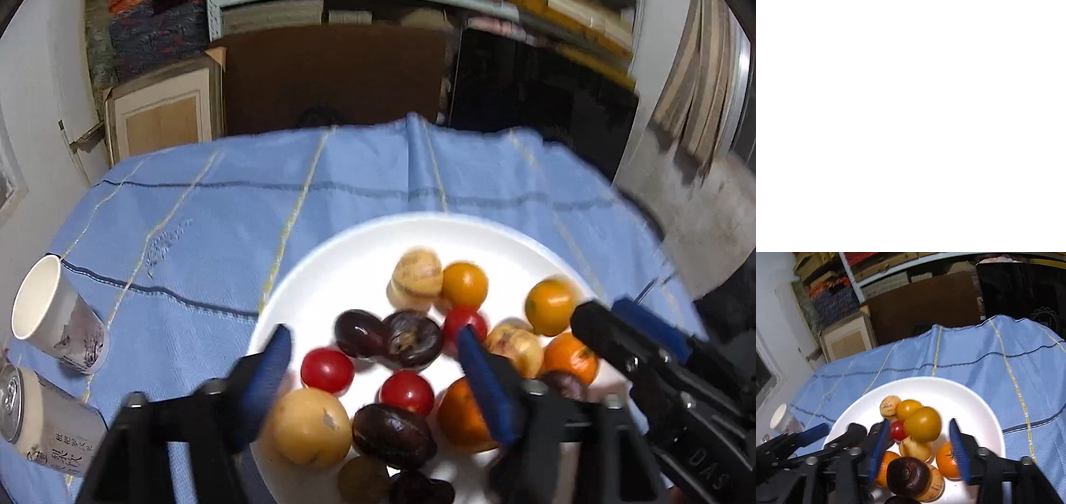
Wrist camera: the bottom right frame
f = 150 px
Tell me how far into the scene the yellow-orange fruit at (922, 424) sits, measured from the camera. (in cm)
14.3 cm
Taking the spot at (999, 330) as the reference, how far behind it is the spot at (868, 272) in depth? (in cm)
63.1 cm
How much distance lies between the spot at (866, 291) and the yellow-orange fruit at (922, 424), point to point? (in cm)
127.5 cm
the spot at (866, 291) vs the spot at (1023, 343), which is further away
The spot at (866, 291)
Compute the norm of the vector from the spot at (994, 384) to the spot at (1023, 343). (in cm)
15.6 cm
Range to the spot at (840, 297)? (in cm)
118.2 cm
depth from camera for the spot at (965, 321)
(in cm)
102.2 cm
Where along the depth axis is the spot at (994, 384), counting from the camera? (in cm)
22.8 cm
